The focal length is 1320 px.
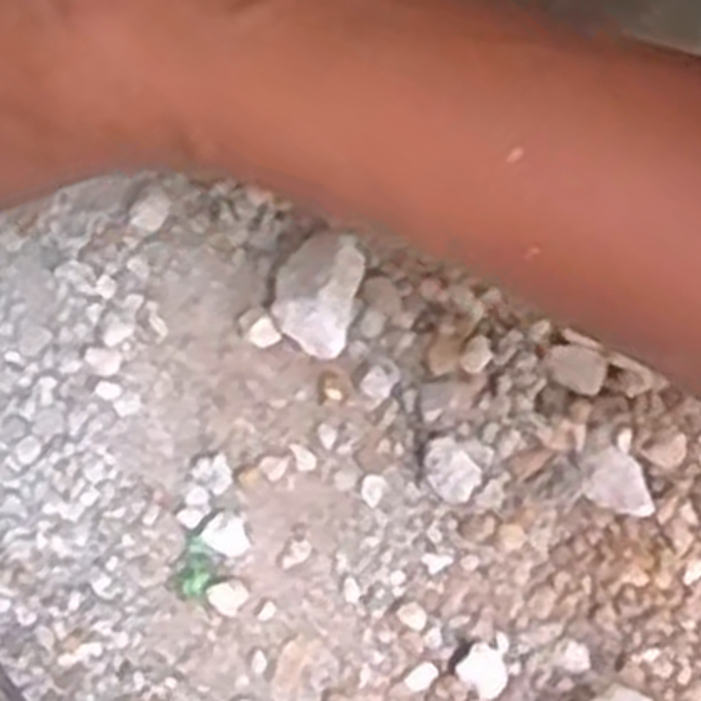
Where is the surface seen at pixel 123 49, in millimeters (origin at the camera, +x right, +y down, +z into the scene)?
(-44, -58, 250)

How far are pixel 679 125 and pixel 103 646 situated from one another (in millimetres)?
261

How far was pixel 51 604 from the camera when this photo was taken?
0.418m

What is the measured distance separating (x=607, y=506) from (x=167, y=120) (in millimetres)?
249

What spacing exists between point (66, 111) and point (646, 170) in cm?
11.1

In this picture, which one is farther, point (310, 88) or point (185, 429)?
point (185, 429)

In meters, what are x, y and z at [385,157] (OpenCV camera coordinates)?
(0.007, -0.036, 0.245)

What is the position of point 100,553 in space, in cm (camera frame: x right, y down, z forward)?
(-8.1, 6.5, 42.9)

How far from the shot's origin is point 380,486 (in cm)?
44.9

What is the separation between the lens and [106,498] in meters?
0.436

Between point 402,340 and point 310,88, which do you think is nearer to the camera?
point 310,88

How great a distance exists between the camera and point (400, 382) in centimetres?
45.8

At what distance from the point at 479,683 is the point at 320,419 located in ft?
0.320

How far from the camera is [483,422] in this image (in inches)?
17.83

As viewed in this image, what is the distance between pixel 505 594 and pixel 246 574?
84mm

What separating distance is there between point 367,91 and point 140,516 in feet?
0.746

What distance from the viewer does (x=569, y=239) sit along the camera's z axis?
0.237 metres

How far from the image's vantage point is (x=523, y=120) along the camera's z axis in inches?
9.47

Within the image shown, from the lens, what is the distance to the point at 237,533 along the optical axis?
44.0cm

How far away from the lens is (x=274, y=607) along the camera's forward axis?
17.21 inches
